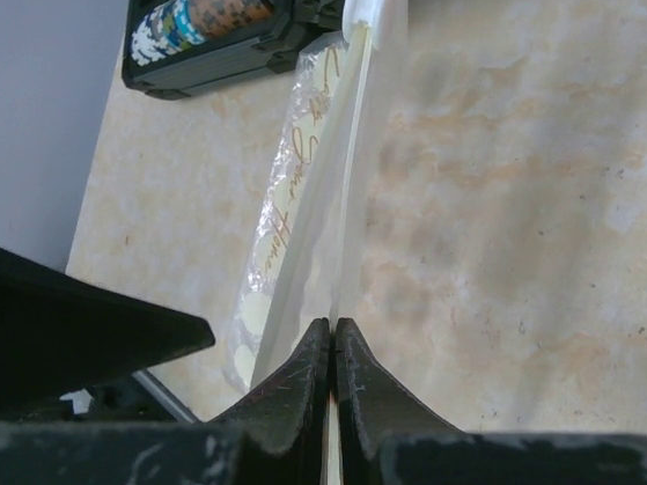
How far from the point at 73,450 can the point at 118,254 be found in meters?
0.533

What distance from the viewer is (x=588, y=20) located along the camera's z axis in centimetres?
24.6

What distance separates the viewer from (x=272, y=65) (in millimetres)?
365

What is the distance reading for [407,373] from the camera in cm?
29.0

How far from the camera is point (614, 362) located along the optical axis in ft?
0.724

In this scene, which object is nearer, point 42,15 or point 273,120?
point 273,120

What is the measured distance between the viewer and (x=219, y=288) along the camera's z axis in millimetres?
413

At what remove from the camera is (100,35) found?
0.607 meters

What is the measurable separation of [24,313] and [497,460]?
14.5 cm

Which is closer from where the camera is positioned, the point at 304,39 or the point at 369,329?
the point at 369,329

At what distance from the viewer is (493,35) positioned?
0.917 feet

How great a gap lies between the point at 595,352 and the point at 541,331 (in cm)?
2.7

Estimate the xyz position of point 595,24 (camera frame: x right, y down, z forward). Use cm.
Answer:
(13.6, -10.8, 24.4)

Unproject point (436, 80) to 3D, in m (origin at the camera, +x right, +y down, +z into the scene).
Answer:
(0.069, -0.097, 0.301)

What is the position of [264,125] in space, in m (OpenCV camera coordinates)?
(-0.046, -0.091, 0.399)

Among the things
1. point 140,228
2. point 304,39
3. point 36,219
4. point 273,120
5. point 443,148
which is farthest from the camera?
point 36,219

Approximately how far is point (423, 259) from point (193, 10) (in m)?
0.238

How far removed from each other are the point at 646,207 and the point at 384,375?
187 millimetres

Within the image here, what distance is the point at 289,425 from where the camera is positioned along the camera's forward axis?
0.074 meters

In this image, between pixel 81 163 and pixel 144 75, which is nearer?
pixel 144 75

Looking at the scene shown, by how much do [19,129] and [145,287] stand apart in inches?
10.17

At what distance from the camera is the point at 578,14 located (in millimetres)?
250

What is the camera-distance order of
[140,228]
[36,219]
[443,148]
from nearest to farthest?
[443,148]
[140,228]
[36,219]
